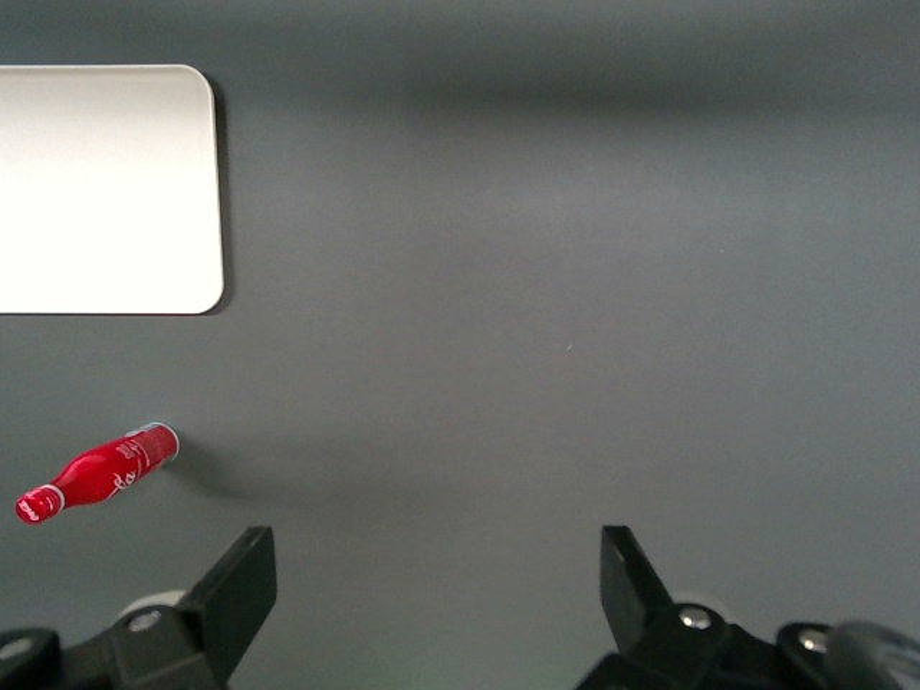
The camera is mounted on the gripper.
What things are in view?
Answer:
A red bottle, a flat white object with rounded corners, a grey surface and two black gripper jaws.
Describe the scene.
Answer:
A plain grey surface is seen from above, with the black jaws of a gripper at the bottom edge. A red bottle with white lettering lies on the left, and a flat white object with rounded corners is partly in view at the upper left. The rest of the surface is mostly empty.
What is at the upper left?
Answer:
It is a flat, white, rectangular object with rounded corners, possibly a tray.
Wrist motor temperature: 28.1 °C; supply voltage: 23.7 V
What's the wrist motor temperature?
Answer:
The wrist motor temperature is 28.1 °C.
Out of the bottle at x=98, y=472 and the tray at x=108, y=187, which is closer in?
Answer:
The bottle is nearer the lens.
